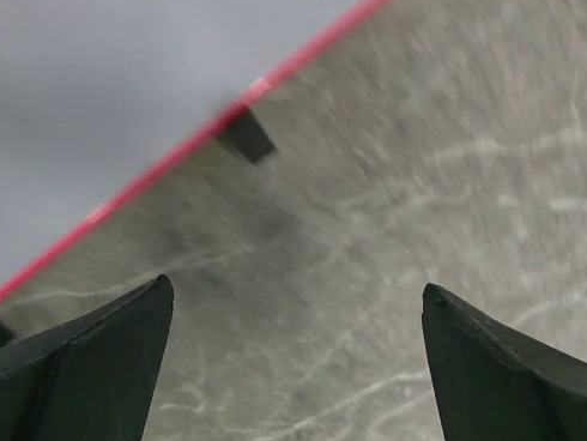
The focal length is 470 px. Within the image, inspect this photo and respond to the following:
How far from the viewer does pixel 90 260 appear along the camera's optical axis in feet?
0.726

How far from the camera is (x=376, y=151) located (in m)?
0.246

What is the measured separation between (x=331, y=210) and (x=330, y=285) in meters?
0.045

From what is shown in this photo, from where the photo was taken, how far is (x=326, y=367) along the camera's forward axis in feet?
0.933

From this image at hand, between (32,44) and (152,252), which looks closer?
(32,44)

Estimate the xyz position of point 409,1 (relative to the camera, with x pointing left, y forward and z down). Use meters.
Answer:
(-0.056, 0.225, -0.105)

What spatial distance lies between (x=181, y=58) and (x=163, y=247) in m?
0.087

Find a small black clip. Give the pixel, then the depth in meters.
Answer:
[247,134], 0.197 meters

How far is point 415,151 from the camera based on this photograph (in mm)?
253

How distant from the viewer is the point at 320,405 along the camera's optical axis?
0.294 m

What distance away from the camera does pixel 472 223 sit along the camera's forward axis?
0.281 meters

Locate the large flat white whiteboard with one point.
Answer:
(89, 54)

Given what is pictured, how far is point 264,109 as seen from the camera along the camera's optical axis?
222mm

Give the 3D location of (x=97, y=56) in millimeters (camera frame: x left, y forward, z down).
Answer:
(79, 195, -66)

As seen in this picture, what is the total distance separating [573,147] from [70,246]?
29.1 centimetres

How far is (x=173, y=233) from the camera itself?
22.9cm

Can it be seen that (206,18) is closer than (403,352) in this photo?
Yes

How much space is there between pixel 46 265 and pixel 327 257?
13.8cm

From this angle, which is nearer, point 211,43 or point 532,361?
point 532,361
